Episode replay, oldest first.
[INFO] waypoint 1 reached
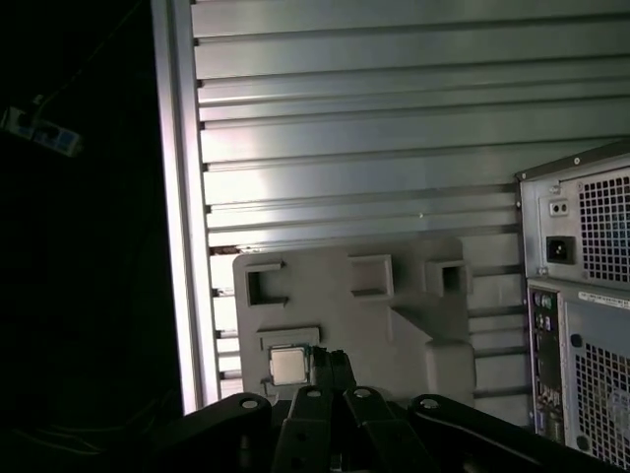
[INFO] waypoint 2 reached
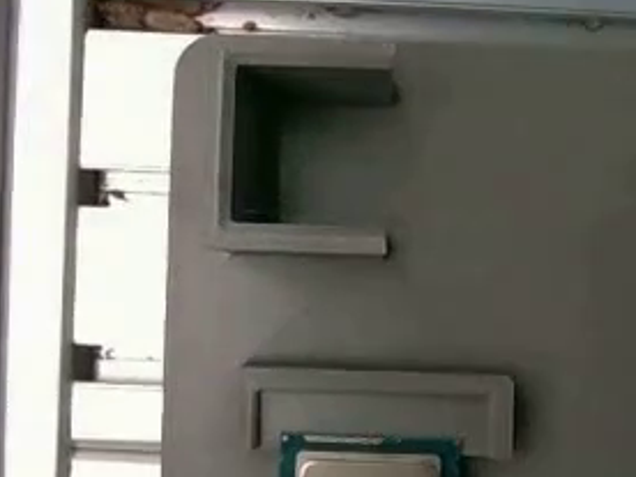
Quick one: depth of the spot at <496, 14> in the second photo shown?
It's about 0.208m away.
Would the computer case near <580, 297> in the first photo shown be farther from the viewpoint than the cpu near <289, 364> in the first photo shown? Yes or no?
no
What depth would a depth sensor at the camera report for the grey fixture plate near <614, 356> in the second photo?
Estimated at 0.196m.
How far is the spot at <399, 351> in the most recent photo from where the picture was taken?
I'd estimate 0.199m.
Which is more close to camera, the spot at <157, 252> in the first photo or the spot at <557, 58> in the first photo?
Closer: the spot at <557, 58> in the first photo
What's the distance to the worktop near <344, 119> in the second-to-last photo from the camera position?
That's 0.373m.
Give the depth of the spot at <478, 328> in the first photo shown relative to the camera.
0.377m or so.
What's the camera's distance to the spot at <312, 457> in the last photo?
Somewhere near 0.187m.
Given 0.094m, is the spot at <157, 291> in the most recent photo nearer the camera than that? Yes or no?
no
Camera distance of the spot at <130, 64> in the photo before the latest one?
The camera is 1.200m from the spot at <130, 64> in the photo before the latest one.
